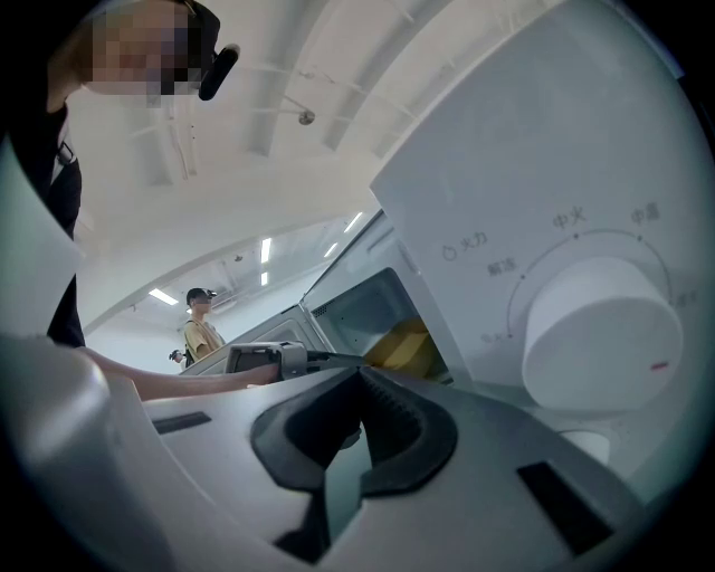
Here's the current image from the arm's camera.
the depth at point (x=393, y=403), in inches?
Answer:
2.8in
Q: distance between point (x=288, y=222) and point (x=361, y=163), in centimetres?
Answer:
237.5cm
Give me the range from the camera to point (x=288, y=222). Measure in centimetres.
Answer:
222.5cm
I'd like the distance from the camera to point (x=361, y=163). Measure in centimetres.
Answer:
331.3cm
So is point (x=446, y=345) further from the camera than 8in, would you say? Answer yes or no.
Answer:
No
